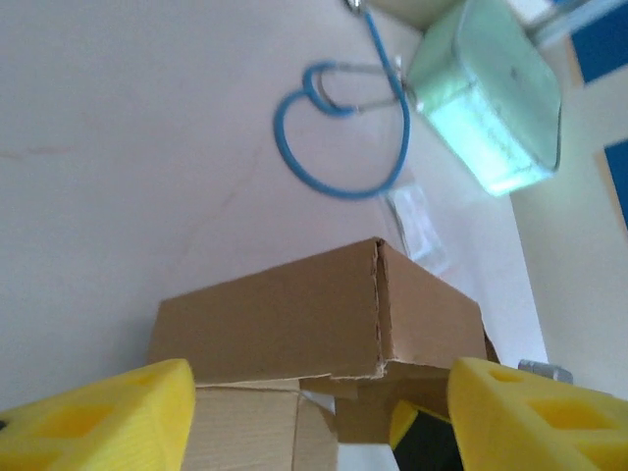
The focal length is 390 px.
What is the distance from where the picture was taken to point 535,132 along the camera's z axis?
1.813 ft

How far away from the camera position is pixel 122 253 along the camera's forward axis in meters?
0.275

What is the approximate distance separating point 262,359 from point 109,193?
18.9 cm

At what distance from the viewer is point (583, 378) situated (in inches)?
24.08

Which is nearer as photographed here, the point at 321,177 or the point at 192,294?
the point at 192,294

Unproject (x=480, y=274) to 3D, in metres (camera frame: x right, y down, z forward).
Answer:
(0.232, 0.055, 0.538)

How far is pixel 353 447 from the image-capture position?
0.348 meters

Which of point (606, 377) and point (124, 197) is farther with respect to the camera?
point (606, 377)

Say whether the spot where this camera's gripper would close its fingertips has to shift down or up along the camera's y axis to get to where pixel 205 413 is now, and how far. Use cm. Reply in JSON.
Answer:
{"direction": "down", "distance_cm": 9.2}

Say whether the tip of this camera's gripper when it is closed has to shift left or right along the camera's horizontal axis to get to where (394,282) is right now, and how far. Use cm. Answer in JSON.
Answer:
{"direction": "right", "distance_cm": 3.1}

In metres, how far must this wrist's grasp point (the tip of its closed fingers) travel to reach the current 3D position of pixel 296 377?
0.068

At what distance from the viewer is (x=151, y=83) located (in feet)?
1.054

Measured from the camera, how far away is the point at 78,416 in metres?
0.071

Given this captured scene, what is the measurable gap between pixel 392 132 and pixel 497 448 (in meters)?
0.468

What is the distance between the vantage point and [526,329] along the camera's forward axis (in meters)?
0.576

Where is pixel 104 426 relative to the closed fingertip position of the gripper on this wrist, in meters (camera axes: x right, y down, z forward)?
(-0.037, -0.003, -0.030)

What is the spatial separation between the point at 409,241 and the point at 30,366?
371 mm

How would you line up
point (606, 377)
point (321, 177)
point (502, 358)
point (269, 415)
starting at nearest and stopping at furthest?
point (269, 415) < point (321, 177) < point (502, 358) < point (606, 377)

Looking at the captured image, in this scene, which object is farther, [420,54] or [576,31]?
[576,31]

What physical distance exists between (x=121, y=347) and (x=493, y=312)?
470mm

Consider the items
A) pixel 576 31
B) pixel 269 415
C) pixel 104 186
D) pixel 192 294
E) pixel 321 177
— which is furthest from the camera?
pixel 576 31

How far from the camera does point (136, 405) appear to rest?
0.069 metres

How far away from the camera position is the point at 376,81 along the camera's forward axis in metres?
0.505

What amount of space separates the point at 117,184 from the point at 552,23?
0.740 metres

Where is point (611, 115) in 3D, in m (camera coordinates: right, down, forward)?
(0.469, -0.189, 0.602)

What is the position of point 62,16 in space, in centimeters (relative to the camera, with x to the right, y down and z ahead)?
(-19.3, -16.7, 29.2)

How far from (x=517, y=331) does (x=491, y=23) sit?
452 mm
